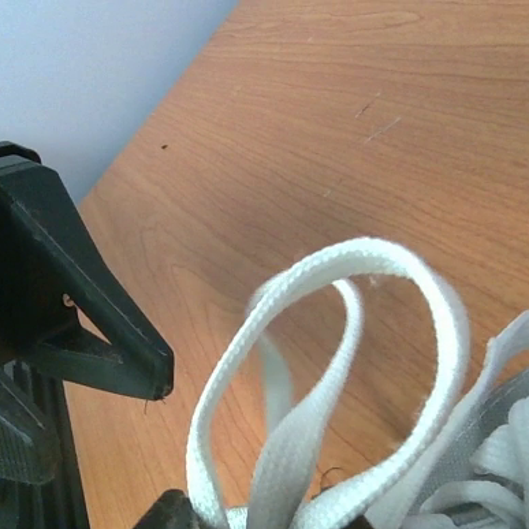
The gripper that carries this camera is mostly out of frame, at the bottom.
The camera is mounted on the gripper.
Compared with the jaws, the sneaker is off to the right.
